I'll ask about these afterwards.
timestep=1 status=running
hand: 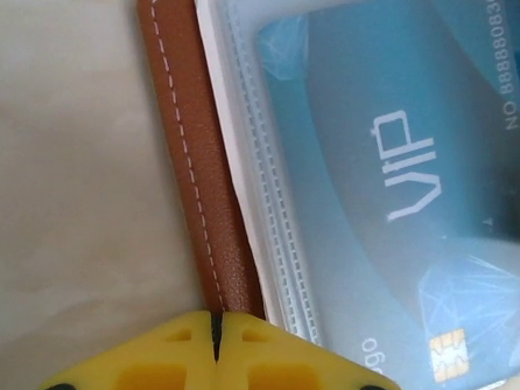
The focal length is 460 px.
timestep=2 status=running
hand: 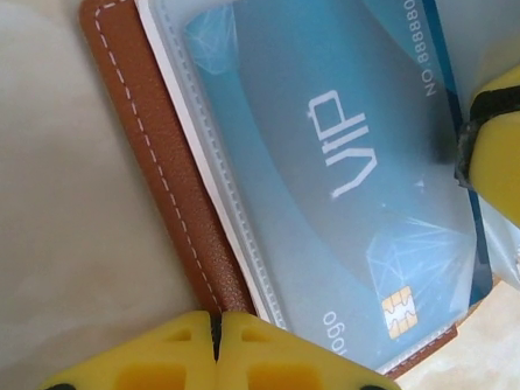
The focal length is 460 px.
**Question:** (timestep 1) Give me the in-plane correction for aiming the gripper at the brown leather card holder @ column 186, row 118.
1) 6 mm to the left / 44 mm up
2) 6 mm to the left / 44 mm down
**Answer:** 1)

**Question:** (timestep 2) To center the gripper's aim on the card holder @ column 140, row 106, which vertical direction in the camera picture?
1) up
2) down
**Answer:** 1)

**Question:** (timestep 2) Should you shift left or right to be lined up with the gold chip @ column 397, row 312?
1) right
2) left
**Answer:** 1)

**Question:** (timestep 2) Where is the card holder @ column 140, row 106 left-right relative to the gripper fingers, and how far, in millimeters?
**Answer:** 13 mm to the left

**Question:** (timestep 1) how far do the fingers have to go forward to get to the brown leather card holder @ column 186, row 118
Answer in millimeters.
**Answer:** 9 mm

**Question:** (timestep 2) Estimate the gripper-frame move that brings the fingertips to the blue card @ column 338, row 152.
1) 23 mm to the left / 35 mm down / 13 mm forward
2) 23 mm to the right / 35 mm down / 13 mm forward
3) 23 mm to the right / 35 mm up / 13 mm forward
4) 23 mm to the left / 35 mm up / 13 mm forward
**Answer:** 3)

